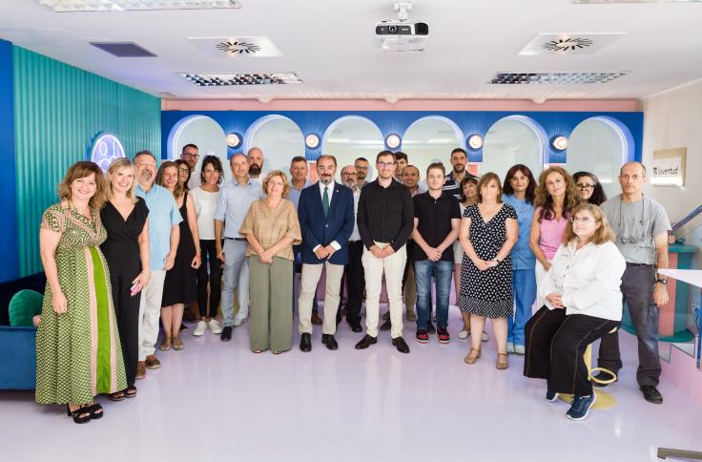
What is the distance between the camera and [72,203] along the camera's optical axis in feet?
10.6

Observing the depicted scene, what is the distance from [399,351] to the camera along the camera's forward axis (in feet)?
15.6

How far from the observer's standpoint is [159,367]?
14.0 feet

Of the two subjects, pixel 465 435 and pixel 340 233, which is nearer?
pixel 465 435

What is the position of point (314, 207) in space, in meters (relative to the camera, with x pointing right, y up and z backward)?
(-0.36, 0.23, -4.82)

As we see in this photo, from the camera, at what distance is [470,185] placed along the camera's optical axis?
526 cm

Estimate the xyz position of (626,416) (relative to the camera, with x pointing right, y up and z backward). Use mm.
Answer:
(1931, -1302, -3465)

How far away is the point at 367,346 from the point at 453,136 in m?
12.0

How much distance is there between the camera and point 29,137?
16.9 feet

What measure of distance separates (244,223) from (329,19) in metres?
1.99

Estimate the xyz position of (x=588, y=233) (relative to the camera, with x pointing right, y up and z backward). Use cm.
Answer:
(164, -2, -341)

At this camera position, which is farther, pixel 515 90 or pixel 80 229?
pixel 515 90

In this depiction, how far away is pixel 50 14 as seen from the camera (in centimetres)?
415

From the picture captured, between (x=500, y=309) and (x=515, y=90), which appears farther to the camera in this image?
(x=515, y=90)

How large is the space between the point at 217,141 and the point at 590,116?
889cm

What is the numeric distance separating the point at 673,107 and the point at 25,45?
8403 mm

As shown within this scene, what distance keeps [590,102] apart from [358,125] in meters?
8.30

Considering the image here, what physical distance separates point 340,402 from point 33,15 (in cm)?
405

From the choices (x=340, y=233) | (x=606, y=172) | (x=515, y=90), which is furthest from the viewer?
(x=606, y=172)

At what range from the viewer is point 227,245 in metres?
5.12

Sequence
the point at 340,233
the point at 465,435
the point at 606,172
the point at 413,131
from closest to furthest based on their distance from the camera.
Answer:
the point at 465,435 < the point at 340,233 < the point at 606,172 < the point at 413,131

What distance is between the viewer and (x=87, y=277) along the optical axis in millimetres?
3248

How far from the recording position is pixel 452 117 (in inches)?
336
